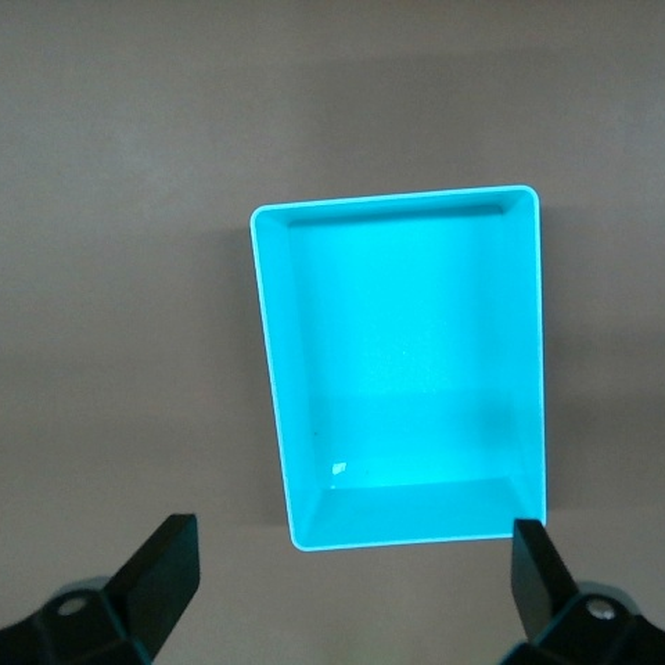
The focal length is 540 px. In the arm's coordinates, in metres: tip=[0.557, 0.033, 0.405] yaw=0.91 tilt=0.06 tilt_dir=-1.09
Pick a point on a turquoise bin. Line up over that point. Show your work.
Turquoise bin: pixel (399, 301)
Spot straight below the gripper: (390, 326)
Gap right in the image ≈ 0.010 m
Gap up in the image ≈ 0.027 m
Image right, in the arm's axes = (cos(yaw), sin(yaw)) = (cos(0.91), sin(0.91)) = (0.614, 0.790)
Image up, in the arm's axes = (-sin(yaw), cos(yaw)) = (-0.790, 0.614)
Move = gap right × image right + gap up × image up = 0.010 × (0.614, 0.790) + 0.027 × (-0.790, 0.614) = (-0.015, 0.024) m
Goal = tip + move = (0.557, 0.033) + (-0.015, 0.024) = (0.542, 0.057) m
Length of the move = √((-0.015)² + 0.024²) = 0.028 m
Lined up before moving (within 0.02 m)? 0.028 ≥ 0.02, so no
